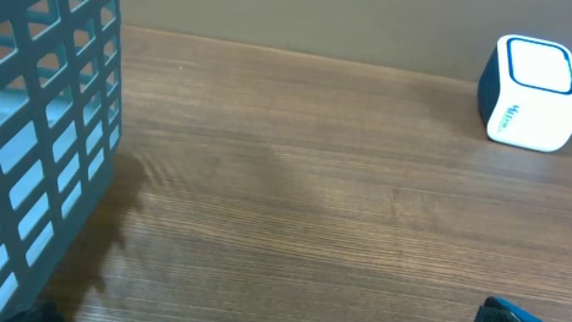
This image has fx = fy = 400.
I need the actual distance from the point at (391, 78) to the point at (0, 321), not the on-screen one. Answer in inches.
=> 20.2
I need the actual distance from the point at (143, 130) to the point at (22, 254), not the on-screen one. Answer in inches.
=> 8.6
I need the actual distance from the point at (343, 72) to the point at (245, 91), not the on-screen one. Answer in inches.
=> 6.1
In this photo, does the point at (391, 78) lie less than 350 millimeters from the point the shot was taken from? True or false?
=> false
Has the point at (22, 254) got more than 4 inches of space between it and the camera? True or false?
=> true
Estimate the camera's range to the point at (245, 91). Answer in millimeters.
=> 489
